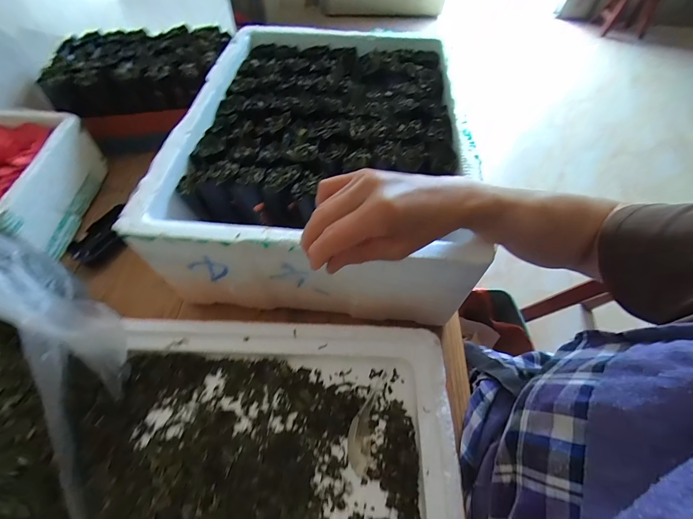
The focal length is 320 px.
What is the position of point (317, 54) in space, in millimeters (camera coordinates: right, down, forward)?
(-48, -343, 529)

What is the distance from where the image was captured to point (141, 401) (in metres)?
0.346

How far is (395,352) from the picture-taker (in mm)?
362

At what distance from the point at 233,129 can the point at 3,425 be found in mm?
387

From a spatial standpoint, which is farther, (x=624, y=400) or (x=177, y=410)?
(x=177, y=410)

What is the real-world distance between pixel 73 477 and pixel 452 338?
42.3cm

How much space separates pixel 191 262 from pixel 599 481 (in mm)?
370

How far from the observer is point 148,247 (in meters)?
0.320

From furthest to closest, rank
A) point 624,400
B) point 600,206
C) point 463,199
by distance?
point 600,206 > point 463,199 > point 624,400

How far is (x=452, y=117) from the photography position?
1.404 ft

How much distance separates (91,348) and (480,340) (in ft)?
2.778

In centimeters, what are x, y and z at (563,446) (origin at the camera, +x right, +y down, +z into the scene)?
(13.9, 12.0, 20.3)

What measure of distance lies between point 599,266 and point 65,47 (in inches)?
34.94

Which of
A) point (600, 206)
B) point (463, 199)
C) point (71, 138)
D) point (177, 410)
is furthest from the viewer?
point (71, 138)

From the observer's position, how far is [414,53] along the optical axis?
20.93 inches

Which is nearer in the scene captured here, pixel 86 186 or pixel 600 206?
pixel 600 206

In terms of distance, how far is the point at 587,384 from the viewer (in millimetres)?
209

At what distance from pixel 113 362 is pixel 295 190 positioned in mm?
264

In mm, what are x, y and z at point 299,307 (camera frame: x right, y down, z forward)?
(-63, 64, 423)

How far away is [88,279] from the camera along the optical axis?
1.454 feet

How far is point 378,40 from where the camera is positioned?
1.797 ft

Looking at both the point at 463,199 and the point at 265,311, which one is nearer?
the point at 463,199

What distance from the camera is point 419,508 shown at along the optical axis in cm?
29.7
